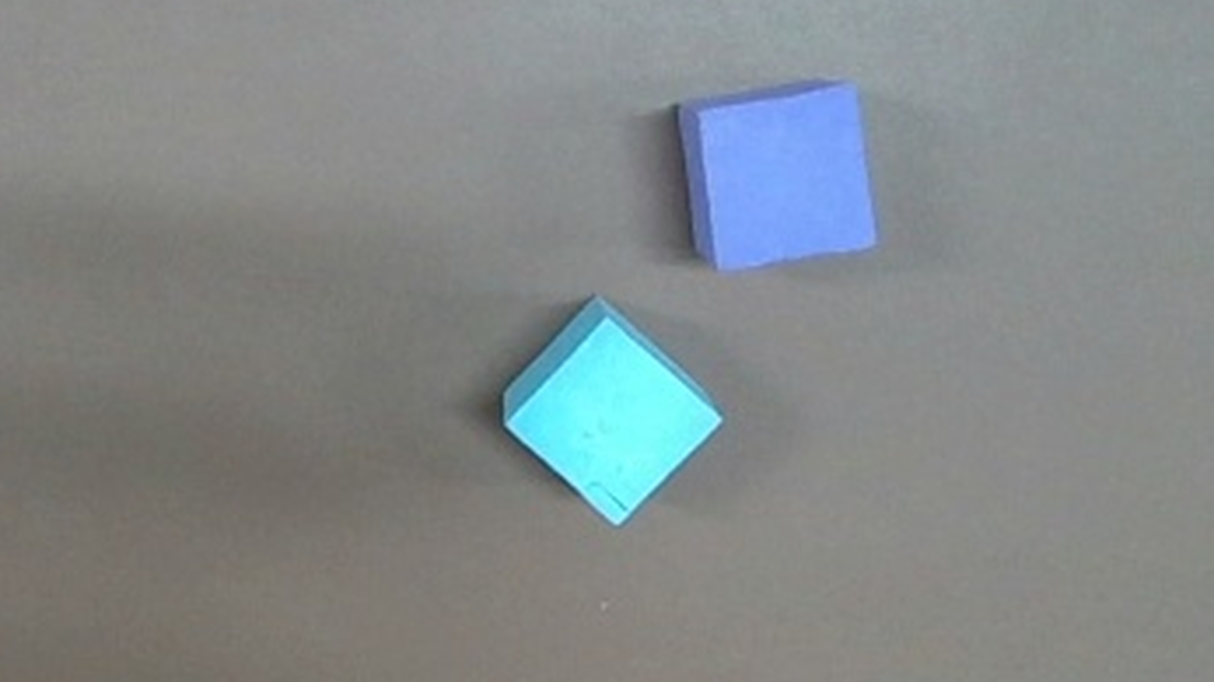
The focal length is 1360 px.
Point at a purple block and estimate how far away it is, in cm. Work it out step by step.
Position in the image: (778, 155)
Edges: (690, 187), (864, 163)
Size in the image = sqrt((864 - 690)**2 + (187 - 163)**2) = 176 px
Physical size ~ 6.3 cm
Distance = focal length * physical size / size in the image = 1360 * 6.3 / 176 = 48.7 cm
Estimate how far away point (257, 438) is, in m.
0.591
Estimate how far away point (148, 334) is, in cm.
58.5
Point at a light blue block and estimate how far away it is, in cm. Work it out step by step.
Position in the image: (600, 407)
Edges: (554, 468), (663, 353)
Size in the image = sqrt((663 - 554)**2 + (468 - 353)**2) = 158 px
Physical size ~ 6.1 cm
Distance = focal length * physical size / size in the image = 1360 * 6.1 / 158 = 52.5 cm
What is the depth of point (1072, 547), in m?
0.576
